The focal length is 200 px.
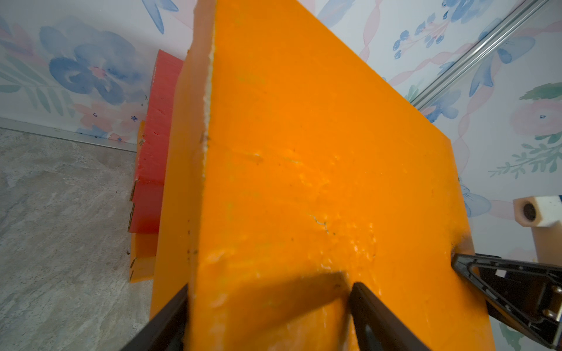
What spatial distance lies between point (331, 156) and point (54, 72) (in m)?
0.502

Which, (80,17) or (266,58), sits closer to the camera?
(266,58)

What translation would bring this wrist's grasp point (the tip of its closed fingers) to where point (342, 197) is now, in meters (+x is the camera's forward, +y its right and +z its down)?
(0.007, 0.034, -0.041)

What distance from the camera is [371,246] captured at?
0.362ft

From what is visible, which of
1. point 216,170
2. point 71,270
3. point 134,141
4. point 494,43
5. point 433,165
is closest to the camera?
point 216,170

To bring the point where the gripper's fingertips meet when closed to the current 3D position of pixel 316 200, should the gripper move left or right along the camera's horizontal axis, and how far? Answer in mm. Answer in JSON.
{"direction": "right", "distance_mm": 18}

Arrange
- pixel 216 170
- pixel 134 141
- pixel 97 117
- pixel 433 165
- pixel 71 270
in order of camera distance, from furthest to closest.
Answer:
pixel 134 141 → pixel 97 117 → pixel 71 270 → pixel 433 165 → pixel 216 170

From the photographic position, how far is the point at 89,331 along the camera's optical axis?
273mm

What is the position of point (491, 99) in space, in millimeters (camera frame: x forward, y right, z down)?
(543, 592, -207)

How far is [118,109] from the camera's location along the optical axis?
416 mm

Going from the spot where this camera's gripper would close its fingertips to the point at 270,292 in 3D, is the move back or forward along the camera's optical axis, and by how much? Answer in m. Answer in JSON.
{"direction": "back", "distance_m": 0.028}

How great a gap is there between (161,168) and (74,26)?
0.300 metres

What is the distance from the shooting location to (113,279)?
317mm

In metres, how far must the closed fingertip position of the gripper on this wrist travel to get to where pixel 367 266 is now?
0.049

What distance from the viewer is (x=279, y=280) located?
2.75 inches

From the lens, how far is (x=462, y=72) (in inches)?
22.93

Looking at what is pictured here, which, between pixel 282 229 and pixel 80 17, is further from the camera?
pixel 80 17

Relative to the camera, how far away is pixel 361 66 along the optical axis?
5.75 inches

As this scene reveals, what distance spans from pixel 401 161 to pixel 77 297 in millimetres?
446

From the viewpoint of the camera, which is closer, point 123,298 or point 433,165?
point 433,165

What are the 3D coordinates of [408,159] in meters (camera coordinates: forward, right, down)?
(0.171, 0.114, -0.016)

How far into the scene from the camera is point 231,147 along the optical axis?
70 millimetres

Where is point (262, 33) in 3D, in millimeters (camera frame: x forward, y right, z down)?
(89, -7, -62)

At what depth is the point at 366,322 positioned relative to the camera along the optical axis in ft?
0.258

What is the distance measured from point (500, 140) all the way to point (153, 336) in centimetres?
79.4

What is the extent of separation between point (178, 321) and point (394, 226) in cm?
13.2

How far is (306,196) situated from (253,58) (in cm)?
6.0
